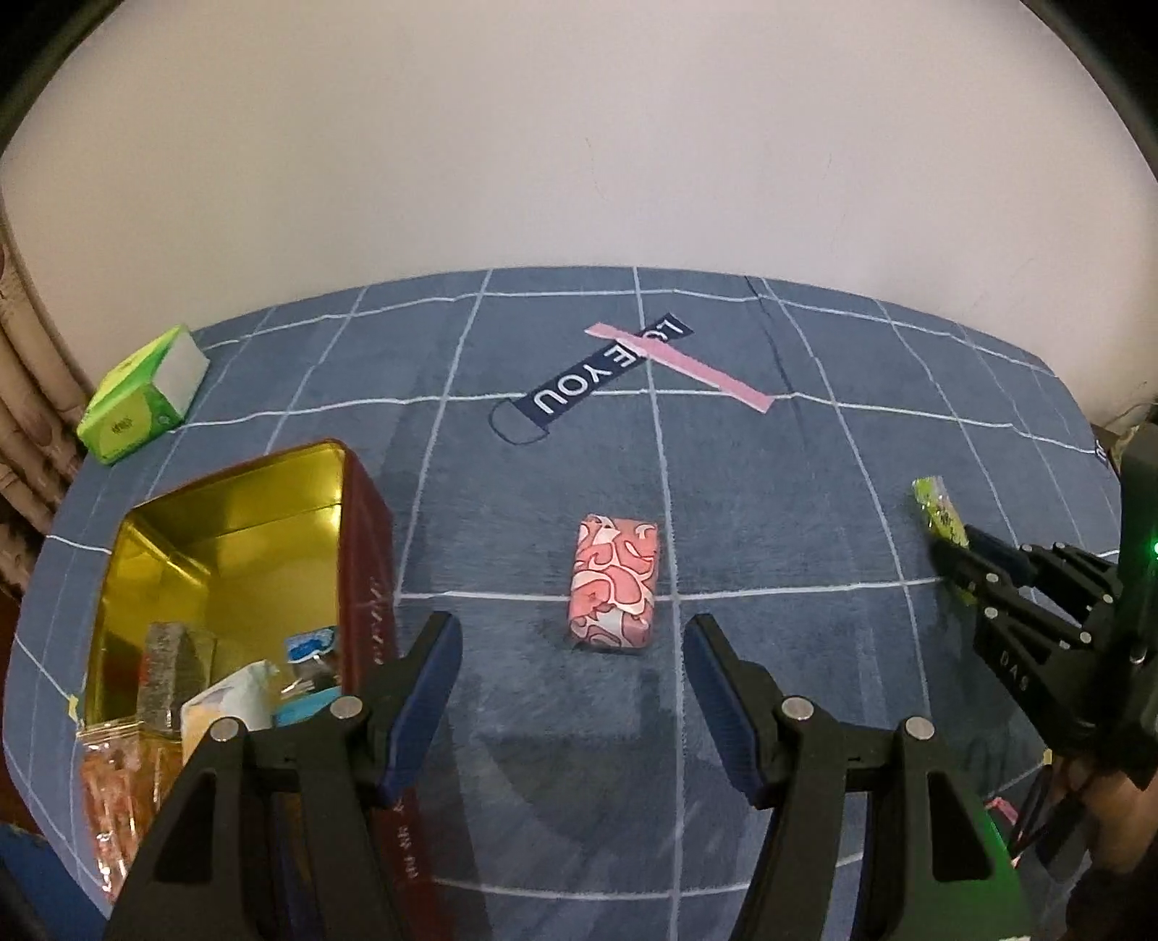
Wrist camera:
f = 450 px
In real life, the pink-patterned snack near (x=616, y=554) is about 5 centimetres long.
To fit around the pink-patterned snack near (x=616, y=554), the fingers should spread 3 centimetres.
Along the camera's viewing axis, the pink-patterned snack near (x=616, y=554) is 17 centimetres out.
